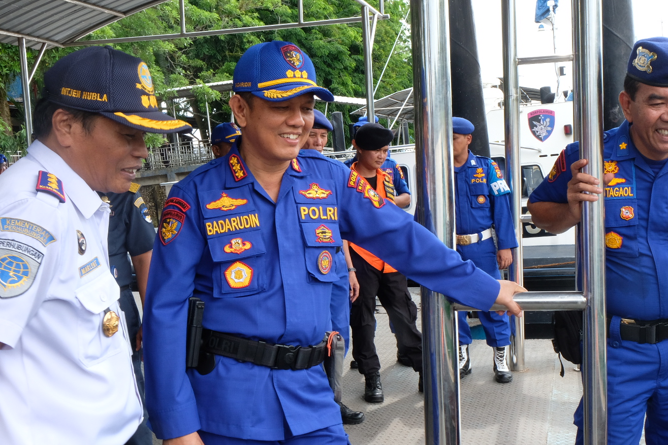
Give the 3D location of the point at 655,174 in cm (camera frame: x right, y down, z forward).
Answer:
(115, -17, 261)

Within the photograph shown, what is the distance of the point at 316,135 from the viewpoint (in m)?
5.22

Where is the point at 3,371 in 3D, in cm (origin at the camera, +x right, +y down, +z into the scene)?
(-68, 31, 154)

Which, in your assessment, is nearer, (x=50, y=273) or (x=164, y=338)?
(x=50, y=273)

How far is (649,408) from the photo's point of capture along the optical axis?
2616 mm

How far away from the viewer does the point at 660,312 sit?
2.51 meters

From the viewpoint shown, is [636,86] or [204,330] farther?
[636,86]

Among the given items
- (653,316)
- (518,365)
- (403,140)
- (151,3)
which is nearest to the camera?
(653,316)

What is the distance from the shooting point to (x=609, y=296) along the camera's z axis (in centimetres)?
255

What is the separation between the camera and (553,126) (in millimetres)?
9256

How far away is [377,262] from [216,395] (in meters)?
3.24

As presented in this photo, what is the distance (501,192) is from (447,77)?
421 cm

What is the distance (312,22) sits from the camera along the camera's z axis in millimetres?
7702

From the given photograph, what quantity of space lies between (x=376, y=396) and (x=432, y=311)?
3.62 meters

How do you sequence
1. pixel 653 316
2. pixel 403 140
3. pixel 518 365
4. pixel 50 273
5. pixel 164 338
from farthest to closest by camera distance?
pixel 403 140
pixel 518 365
pixel 653 316
pixel 164 338
pixel 50 273

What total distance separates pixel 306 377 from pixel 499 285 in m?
0.63

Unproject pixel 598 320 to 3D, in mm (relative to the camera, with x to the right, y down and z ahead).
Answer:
(570, 212, 1570)

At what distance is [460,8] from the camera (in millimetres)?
5924

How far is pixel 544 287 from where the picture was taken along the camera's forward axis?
7.51 meters

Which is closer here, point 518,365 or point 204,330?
point 204,330

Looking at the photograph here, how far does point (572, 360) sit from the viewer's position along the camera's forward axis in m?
2.65

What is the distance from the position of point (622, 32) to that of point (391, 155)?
6.13 meters

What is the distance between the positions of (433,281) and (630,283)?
1088mm
